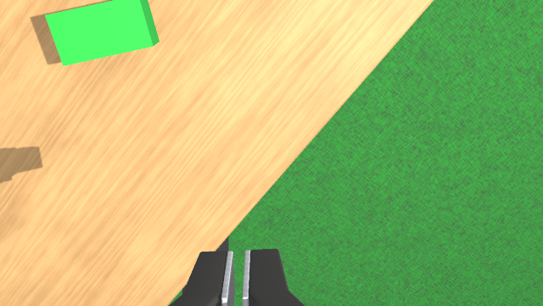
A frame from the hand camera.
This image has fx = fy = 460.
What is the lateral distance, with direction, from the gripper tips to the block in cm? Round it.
left by 10
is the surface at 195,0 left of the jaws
yes
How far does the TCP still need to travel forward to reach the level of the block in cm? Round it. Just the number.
19
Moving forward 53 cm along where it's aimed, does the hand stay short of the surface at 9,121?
no
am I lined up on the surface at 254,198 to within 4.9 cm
no
